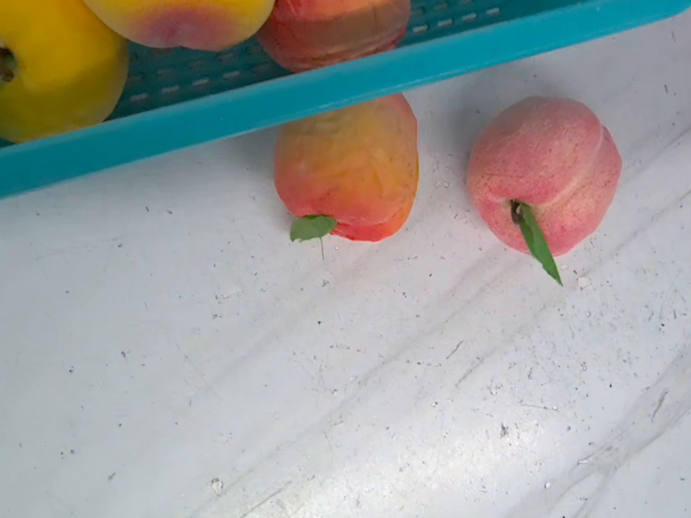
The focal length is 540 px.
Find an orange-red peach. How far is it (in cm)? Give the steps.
Position in the image: (346, 170)
Edges: (279, 195), (418, 159)
Apparent span = √((418 − 279)² + (195 − 159)²) = 144 px
Actual span ≈ 6.4 cm
Depth = focal length × actual span / apparent span = 540 × 6.4 / 144 = 24.0 cm
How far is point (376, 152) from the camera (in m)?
0.23
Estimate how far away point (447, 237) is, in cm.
30.2
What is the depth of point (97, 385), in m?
0.26
